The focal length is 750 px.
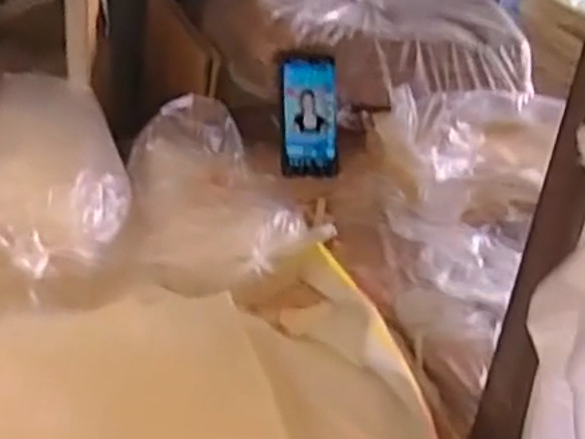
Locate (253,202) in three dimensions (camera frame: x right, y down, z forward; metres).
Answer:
(-0.042, -0.018, 0.811)

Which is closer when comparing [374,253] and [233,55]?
[374,253]

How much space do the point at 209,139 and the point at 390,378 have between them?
406 mm

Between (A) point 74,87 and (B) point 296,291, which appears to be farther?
(A) point 74,87

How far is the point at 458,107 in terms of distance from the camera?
100.0cm

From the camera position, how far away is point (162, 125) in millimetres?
918

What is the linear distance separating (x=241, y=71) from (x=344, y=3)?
0.251 meters

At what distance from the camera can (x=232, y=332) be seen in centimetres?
66.5

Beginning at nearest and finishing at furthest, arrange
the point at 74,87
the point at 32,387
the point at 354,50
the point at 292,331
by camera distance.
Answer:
the point at 32,387 → the point at 292,331 → the point at 74,87 → the point at 354,50

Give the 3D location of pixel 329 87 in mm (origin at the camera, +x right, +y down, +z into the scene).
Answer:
(49, -174, 994)

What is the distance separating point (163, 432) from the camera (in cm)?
57.8

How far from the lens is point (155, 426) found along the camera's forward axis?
1.910 ft

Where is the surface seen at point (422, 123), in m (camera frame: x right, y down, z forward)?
(0.167, -0.123, 0.970)

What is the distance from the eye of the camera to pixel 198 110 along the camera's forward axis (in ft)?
3.121

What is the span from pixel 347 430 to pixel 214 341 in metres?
0.137

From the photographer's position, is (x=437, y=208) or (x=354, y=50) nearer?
(x=437, y=208)

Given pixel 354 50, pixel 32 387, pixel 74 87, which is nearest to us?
pixel 32 387

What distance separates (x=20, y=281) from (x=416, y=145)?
0.501m

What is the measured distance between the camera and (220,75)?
3.382 feet

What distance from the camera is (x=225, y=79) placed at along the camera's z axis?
40.68 inches

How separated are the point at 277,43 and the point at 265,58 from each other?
2.5cm

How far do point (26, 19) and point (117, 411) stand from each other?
94.3 cm

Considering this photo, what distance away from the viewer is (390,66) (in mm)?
1036
